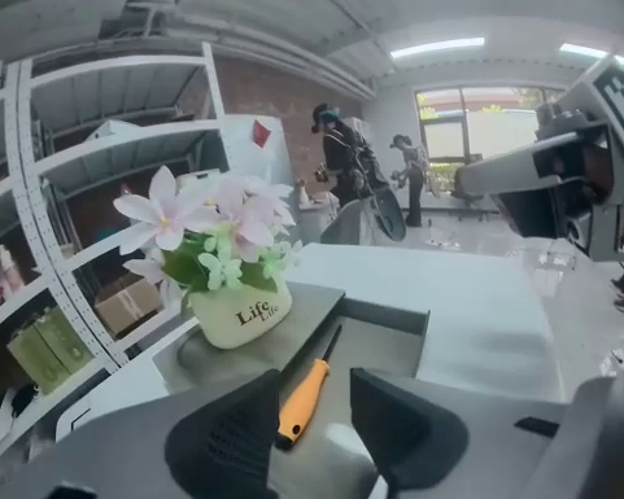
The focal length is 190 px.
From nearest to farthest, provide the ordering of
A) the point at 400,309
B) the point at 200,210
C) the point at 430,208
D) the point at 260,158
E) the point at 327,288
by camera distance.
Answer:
the point at 200,210, the point at 400,309, the point at 327,288, the point at 260,158, the point at 430,208

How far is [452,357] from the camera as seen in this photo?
18.2 centimetres

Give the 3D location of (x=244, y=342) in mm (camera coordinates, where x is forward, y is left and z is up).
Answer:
(201, 78, -106)

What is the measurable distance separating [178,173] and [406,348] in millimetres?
1716

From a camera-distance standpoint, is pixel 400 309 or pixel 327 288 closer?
pixel 400 309

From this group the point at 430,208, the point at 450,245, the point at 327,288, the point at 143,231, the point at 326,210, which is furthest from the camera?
the point at 430,208

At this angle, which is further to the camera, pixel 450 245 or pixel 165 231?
pixel 450 245

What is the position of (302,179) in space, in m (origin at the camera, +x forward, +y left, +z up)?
(2.455, 0.112, 0.892)

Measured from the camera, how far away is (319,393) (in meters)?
0.174

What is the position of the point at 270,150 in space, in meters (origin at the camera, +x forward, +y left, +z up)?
(1.315, 0.285, 0.700)

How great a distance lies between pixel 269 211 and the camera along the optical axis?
0.182 meters

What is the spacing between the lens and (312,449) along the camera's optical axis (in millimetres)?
119

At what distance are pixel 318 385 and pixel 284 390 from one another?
43 mm

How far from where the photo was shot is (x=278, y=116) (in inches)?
82.96

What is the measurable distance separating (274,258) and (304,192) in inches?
87.59

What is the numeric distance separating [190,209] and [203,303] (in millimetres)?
104

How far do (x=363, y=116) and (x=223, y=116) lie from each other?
12.933ft

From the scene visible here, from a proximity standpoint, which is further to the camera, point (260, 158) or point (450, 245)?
point (450, 245)

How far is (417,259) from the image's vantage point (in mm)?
425

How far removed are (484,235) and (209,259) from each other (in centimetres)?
337.2

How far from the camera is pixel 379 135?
12.734ft

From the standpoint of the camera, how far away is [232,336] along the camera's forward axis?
194 millimetres

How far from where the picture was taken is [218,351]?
20.0 cm
